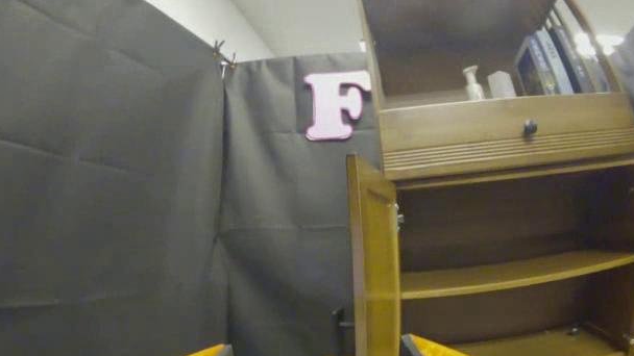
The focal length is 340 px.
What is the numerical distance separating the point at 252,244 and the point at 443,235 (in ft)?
1.052

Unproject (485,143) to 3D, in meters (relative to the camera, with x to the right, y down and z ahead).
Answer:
(0.154, -0.036, 0.277)

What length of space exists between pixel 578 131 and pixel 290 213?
47.0 centimetres

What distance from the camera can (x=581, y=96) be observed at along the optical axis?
0.253 meters

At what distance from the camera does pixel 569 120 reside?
0.254m

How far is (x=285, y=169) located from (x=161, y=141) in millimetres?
233

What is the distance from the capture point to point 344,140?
2.078ft

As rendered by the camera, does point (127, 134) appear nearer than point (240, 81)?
Yes

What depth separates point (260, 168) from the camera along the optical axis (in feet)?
2.020

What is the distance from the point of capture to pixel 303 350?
51.0cm

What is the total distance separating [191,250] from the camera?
0.495 meters

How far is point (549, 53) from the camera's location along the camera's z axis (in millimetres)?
334

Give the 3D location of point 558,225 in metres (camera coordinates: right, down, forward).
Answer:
(0.391, 0.087, 0.434)

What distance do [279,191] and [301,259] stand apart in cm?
14.6

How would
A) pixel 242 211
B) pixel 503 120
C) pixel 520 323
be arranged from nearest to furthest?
1. pixel 503 120
2. pixel 520 323
3. pixel 242 211

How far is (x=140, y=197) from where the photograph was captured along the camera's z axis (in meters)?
0.433

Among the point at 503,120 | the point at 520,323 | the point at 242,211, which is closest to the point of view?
the point at 503,120

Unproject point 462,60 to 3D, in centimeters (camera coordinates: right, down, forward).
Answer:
(24.4, -22.2, 49.0)

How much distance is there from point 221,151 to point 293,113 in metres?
0.165

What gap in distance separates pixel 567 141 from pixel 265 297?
0.514 meters

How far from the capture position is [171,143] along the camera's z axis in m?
0.511

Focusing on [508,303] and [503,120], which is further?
[508,303]
